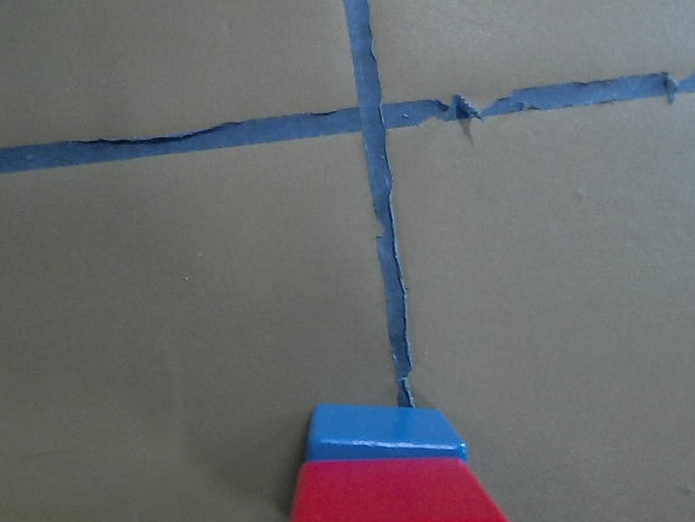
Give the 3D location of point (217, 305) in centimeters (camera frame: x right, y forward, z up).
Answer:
(-5.1, 22.1, -1.7)

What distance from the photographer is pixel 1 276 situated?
21.9 cm

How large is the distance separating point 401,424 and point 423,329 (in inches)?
1.64

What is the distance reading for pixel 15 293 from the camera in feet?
0.718

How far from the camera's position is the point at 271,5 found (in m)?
0.226

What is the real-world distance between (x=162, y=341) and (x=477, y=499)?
0.434 feet

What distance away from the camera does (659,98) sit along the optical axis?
23.0 cm

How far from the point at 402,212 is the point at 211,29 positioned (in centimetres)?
10.6

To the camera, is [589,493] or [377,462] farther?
[589,493]

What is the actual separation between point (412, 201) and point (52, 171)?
0.142 meters

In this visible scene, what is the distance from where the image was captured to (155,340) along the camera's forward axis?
22.0cm

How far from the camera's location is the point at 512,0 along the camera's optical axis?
9.04 inches

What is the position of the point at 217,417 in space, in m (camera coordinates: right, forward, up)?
(-0.050, 0.219, -0.061)

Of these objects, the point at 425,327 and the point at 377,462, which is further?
the point at 425,327

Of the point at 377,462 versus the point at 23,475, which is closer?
the point at 377,462

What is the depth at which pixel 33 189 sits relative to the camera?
22.1 cm

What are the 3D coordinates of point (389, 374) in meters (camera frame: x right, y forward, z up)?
(0.017, 0.222, -0.045)

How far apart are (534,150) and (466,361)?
90 millimetres

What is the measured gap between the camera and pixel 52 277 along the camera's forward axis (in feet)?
0.720

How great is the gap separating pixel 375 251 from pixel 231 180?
6.3 centimetres

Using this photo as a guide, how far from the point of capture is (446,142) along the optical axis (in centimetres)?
22.6
